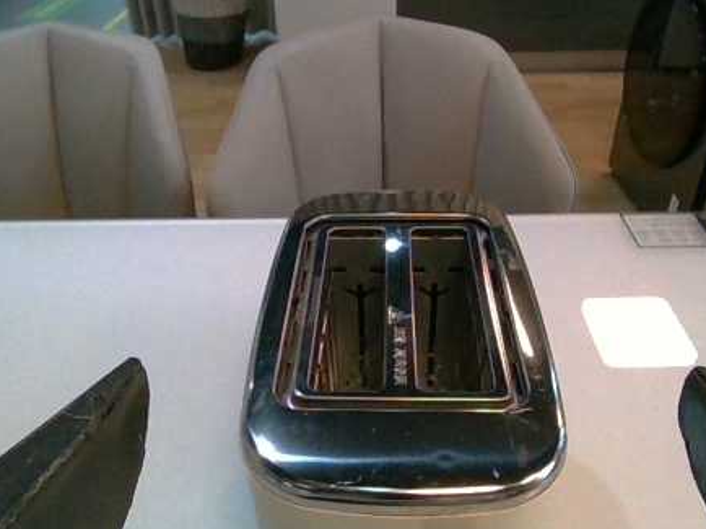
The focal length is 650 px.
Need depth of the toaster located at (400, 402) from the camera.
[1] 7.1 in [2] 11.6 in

2

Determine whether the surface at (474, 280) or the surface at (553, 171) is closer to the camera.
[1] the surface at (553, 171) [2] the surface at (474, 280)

2

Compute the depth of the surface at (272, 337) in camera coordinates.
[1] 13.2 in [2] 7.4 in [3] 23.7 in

1

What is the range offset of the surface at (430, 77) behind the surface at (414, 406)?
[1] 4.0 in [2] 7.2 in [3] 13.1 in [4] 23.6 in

4

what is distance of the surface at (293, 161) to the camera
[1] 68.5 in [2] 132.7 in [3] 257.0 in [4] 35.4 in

4

